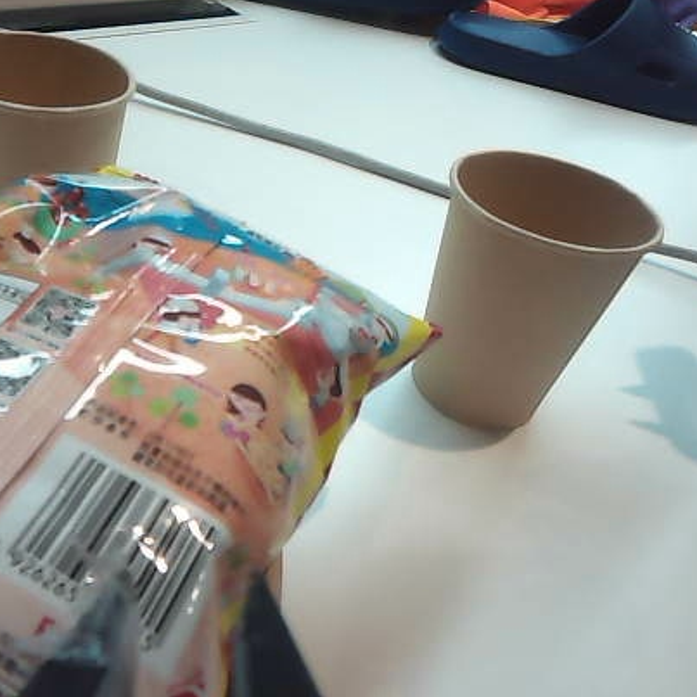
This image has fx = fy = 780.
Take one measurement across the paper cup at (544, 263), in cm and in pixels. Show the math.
True size: about 10.7 cm
Edge pixels: (513, 426), (564, 163)
Size in the image = sqrt((564 - 513)^2 + (426 - 163)^2) = 268 px
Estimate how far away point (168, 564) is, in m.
0.129
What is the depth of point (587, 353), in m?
0.370
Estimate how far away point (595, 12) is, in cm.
72.1
